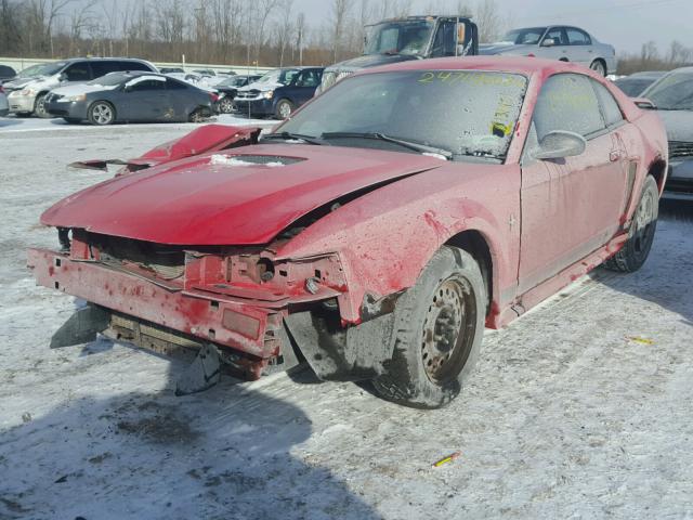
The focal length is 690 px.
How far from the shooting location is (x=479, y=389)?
11.6 ft

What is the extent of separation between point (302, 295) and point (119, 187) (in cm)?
127

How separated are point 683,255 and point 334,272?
15.7 feet

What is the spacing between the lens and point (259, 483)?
2670mm

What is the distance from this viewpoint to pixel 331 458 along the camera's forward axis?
2.86 meters

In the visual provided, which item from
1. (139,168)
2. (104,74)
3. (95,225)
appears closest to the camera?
(95,225)

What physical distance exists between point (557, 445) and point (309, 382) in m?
1.26

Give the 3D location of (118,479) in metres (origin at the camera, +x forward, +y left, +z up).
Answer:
(2.68, 0.88, -0.85)

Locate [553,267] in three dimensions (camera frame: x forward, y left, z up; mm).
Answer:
(4164, -1248, -42)

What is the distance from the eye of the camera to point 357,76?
4.70m

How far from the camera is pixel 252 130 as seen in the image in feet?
14.8

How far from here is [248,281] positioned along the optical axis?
275 centimetres

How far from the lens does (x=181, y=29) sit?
177 feet

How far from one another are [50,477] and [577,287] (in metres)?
3.97

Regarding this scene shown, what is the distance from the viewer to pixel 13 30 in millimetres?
48719

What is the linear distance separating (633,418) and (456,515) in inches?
47.7

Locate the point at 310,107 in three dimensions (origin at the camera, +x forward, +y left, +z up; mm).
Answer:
(4676, 245, 1028)

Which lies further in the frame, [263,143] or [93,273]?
[263,143]

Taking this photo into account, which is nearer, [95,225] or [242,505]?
[242,505]

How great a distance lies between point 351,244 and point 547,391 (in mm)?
1499

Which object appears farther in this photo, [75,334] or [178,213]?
[75,334]

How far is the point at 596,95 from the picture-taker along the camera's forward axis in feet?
16.0

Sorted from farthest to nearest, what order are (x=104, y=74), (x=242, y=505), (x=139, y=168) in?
(x=104, y=74) > (x=139, y=168) > (x=242, y=505)
